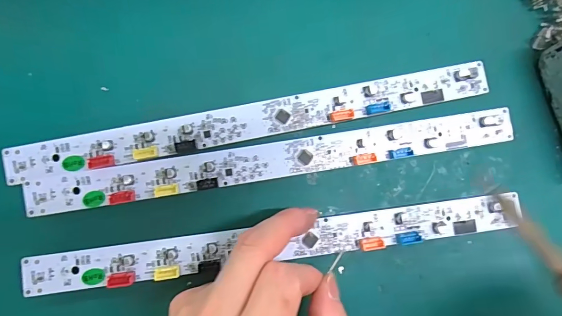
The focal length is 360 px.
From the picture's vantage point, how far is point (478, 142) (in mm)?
226

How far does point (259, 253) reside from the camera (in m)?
0.174

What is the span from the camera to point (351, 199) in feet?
0.752

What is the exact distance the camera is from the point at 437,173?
0.233m

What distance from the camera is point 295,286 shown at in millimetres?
164

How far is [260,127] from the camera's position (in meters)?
0.218

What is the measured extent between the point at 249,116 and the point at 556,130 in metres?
0.205

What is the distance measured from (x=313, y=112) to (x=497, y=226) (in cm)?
13.3

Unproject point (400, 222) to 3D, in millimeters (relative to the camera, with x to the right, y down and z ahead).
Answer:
(72, 39, 218)

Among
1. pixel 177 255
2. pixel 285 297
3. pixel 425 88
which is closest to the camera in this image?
pixel 285 297

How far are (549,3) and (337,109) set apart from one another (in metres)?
0.168

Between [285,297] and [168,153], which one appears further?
[168,153]

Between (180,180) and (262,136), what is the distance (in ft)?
0.179

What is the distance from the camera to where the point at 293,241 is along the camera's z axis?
0.212 meters

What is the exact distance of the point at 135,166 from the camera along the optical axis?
0.209m

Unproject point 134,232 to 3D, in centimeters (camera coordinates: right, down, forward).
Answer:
(-8.9, 4.5, 21.9)

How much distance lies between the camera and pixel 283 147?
0.711 ft

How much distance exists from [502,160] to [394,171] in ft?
0.240

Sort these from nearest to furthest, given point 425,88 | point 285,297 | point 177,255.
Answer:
1. point 285,297
2. point 177,255
3. point 425,88

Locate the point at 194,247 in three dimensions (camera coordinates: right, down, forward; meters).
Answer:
(-0.049, 0.051, 0.207)

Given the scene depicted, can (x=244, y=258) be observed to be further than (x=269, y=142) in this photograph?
No

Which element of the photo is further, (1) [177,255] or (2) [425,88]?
(2) [425,88]

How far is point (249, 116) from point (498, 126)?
155 millimetres
